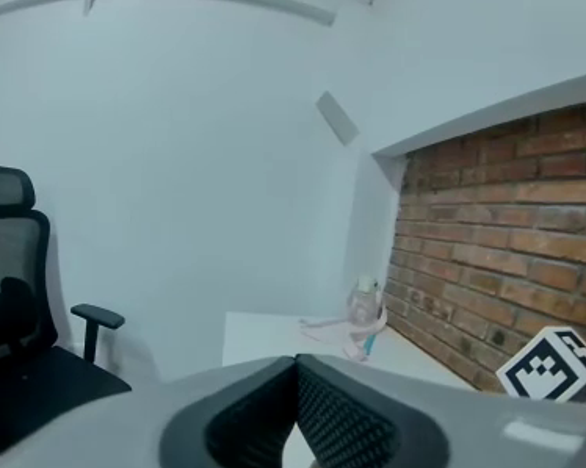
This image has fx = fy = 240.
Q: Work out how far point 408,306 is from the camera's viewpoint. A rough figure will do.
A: 77 centimeters
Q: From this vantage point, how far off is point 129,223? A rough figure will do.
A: 84 centimeters
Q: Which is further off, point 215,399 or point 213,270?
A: point 213,270
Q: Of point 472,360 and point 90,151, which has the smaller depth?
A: point 472,360
